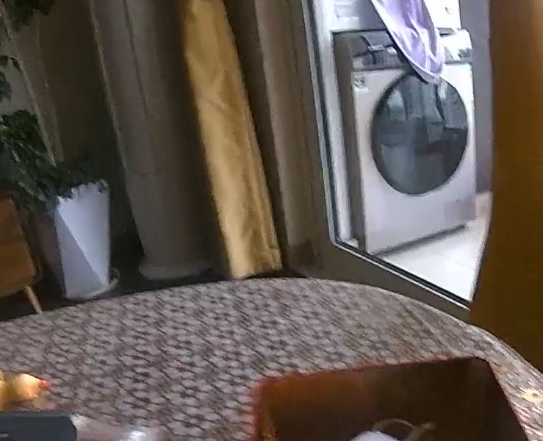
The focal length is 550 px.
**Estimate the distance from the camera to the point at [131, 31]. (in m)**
1.65 metres.

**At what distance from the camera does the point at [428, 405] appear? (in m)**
0.38 metres.

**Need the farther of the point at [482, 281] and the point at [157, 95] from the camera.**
The point at [157, 95].

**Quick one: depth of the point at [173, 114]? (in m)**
1.76 metres.

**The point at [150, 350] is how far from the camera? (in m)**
0.57 metres.

